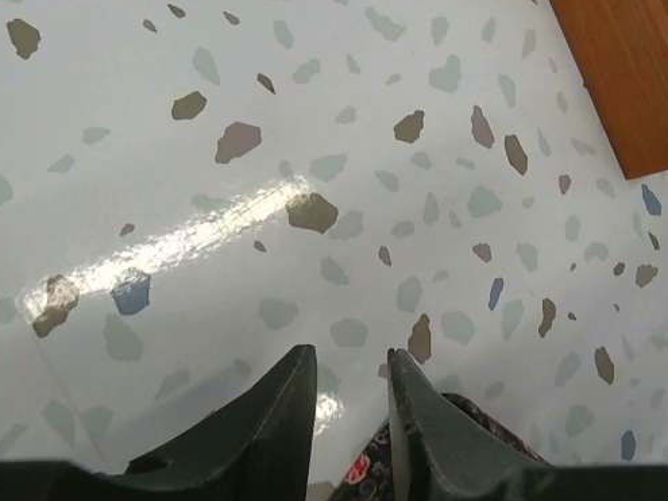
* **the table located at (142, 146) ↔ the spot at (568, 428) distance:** 22.7 centimetres
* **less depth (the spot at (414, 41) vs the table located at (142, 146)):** The table located at (142, 146)
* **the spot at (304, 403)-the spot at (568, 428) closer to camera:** The spot at (304, 403)
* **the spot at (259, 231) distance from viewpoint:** 20.0 centimetres
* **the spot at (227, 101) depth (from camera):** 20.1 centimetres
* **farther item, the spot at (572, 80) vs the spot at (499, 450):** The spot at (572, 80)
